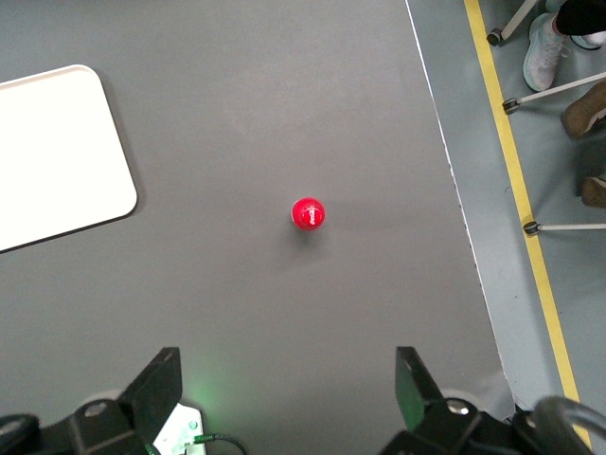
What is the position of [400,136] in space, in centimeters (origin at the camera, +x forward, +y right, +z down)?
(67.7, 17.2, -17.1)

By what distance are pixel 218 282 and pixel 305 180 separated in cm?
24.4

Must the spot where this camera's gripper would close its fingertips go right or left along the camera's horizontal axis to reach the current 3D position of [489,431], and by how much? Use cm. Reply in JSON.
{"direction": "right", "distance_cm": 5.5}

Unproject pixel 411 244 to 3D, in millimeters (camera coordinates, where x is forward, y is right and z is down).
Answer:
(692, 197, 30)

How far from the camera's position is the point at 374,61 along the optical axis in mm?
665

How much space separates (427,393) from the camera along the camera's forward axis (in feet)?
0.340

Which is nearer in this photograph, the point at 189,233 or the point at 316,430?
the point at 189,233

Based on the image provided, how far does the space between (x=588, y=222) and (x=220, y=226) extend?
1.621 metres

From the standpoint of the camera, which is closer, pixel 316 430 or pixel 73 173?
pixel 73 173

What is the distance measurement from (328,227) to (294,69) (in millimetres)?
290

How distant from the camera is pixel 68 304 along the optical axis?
64.4 cm

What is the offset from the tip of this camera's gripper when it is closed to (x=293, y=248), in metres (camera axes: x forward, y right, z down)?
(0.518, -0.016, -0.015)

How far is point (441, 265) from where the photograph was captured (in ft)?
2.294

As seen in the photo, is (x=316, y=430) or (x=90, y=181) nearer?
(x=90, y=181)

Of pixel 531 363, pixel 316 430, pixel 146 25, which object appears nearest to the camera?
pixel 146 25

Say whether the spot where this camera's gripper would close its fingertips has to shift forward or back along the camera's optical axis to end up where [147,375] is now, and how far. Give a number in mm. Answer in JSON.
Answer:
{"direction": "back", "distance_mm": 37}

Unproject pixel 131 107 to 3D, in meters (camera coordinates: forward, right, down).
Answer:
(0.633, -0.308, -0.210)

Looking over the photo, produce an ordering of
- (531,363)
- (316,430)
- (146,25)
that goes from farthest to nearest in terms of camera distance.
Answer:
1. (531,363)
2. (316,430)
3. (146,25)

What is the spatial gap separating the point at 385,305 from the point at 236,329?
284 millimetres

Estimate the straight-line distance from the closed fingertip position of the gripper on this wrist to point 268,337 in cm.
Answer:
54.9

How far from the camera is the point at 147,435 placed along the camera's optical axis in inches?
4.47

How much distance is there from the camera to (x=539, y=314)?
154.8 cm

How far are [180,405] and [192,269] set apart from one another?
0.253 m

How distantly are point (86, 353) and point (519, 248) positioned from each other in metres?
1.564

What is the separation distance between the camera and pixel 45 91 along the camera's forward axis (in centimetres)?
61.8

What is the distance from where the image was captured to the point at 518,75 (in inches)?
58.54

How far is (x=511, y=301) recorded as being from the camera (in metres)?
1.536
